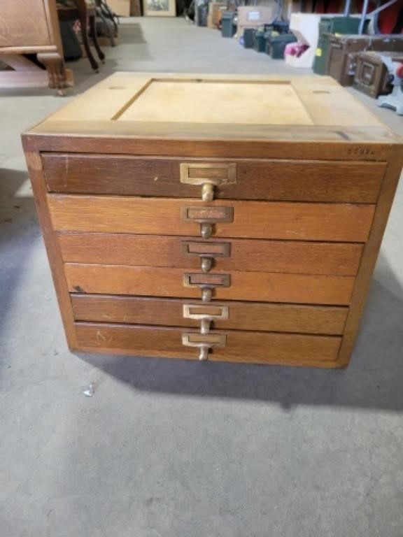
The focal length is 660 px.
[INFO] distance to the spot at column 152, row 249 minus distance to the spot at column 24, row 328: -18.1 cm
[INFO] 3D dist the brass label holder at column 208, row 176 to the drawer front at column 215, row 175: 0.9 cm
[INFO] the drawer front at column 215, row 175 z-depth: 76.2 cm
